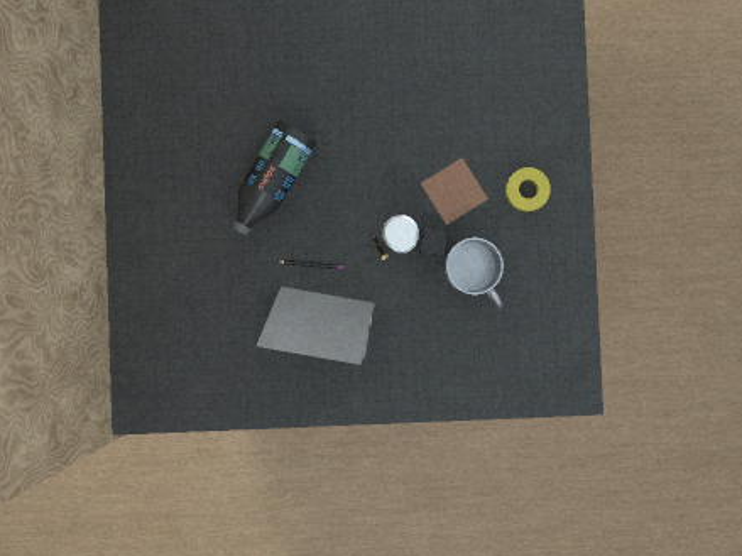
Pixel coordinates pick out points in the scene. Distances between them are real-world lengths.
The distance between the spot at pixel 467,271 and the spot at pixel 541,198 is 0.17 m.
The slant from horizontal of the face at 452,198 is 0 deg.
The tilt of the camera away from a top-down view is 4 deg.
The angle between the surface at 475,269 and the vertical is 90 deg.
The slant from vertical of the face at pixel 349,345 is 38 deg.
